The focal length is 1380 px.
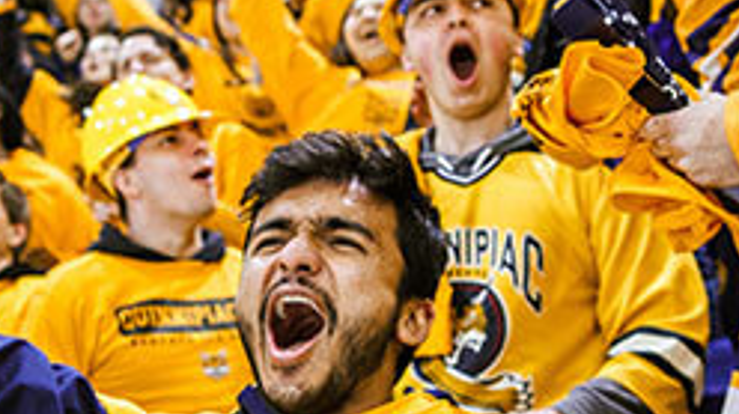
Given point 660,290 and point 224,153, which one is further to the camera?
point 224,153

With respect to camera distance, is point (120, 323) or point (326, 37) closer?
point (120, 323)

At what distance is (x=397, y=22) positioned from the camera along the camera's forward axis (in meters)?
3.51

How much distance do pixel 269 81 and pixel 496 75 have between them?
221 centimetres

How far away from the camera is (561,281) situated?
9.63 feet

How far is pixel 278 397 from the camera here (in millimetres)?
2025

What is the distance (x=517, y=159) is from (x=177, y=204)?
1.24 metres

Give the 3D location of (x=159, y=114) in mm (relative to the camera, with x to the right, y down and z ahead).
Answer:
(-626, -276, 4069)

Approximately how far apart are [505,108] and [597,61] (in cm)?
128

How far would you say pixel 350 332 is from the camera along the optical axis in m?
2.08

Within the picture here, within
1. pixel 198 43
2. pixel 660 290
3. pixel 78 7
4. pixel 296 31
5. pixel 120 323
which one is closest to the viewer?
pixel 660 290

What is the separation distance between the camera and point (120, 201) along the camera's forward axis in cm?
413

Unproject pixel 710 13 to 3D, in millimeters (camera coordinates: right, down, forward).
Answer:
(882, -507, 3757)

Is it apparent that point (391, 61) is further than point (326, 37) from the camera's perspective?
No

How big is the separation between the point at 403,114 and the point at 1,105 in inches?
65.8

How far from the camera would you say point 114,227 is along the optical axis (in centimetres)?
403

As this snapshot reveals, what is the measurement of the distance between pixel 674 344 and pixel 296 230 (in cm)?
96

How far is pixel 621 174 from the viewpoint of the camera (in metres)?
2.00

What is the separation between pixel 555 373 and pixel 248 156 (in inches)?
106

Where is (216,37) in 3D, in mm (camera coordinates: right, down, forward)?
(-790, -876, 7057)

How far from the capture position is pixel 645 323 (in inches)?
111

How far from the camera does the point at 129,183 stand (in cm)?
405

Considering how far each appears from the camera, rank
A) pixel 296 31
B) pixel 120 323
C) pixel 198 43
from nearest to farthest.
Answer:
1. pixel 120 323
2. pixel 296 31
3. pixel 198 43
